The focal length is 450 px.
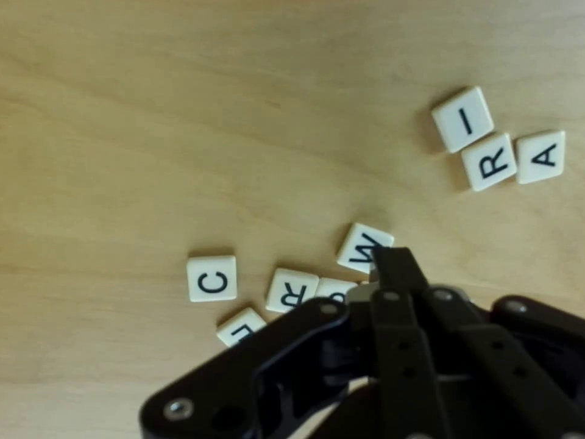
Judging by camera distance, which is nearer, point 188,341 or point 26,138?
point 26,138

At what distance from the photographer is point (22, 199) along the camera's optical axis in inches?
6.28

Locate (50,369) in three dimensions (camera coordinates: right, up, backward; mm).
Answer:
(-100, -62, -190)

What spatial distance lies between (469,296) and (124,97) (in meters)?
0.164

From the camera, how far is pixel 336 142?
164 millimetres

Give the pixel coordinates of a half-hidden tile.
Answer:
[333,288]

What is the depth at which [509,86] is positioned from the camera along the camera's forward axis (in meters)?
0.163

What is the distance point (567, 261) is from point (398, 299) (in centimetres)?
12.3

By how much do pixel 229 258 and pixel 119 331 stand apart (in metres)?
0.056

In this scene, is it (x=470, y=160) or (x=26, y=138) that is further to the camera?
(x=470, y=160)

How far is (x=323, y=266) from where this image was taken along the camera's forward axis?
18.5 centimetres

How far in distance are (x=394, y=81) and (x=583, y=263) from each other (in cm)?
12.9

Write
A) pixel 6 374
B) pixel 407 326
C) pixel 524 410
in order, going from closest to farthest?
pixel 524 410
pixel 407 326
pixel 6 374

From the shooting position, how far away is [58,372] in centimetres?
19.1

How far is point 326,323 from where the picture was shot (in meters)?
0.113

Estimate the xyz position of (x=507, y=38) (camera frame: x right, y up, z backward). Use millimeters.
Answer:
(76, 64, -156)

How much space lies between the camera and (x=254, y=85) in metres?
0.152

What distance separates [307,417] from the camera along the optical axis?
0.114 meters
